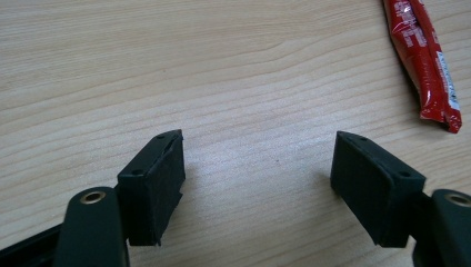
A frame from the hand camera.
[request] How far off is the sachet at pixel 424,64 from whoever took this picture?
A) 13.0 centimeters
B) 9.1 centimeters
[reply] A) 13.0 centimeters
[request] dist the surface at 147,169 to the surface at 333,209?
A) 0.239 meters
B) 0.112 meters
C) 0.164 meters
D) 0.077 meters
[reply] D) 0.077 meters
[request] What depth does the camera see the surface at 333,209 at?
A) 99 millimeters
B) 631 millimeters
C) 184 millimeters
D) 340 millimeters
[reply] A) 99 millimeters
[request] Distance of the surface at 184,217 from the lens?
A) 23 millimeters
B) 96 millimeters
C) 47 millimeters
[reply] B) 96 millimeters
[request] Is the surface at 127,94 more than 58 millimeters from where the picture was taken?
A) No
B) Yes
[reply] B) Yes
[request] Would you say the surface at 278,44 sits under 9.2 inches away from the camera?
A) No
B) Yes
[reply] B) Yes
